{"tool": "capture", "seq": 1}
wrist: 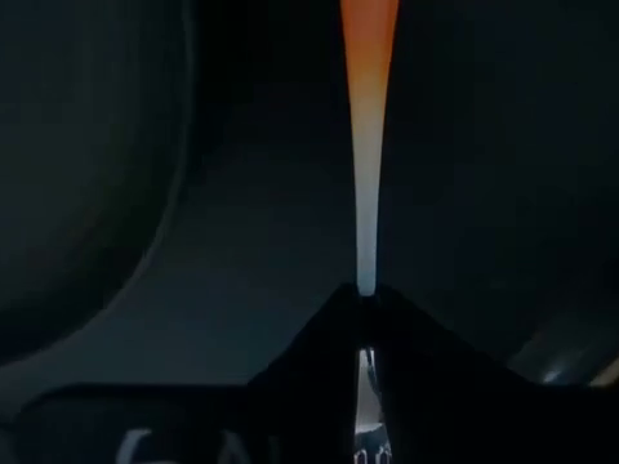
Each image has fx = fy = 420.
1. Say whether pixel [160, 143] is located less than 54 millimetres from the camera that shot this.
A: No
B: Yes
A
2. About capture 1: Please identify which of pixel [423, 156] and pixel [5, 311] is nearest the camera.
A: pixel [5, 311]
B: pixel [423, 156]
B
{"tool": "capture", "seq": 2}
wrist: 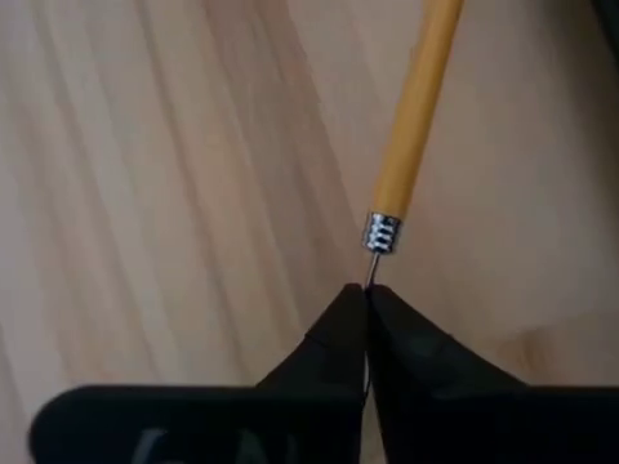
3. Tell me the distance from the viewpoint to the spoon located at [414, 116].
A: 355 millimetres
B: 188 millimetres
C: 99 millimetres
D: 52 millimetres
C
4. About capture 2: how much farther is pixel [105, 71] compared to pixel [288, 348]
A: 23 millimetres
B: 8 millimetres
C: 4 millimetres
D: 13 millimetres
A
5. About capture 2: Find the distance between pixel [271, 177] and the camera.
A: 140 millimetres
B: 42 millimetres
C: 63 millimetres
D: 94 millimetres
A
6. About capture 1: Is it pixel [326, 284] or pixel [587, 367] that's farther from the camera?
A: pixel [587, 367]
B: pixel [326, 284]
A
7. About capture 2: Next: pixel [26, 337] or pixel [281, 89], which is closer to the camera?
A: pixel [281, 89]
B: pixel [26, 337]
A
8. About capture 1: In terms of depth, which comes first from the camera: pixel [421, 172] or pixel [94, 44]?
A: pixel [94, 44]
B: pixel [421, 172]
A
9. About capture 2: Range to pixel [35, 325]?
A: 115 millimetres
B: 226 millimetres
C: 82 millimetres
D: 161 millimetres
D
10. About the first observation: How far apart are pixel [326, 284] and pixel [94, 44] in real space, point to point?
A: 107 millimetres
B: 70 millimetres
A
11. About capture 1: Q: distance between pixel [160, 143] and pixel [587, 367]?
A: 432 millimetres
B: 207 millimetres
B
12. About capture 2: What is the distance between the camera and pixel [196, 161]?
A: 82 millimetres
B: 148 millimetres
B
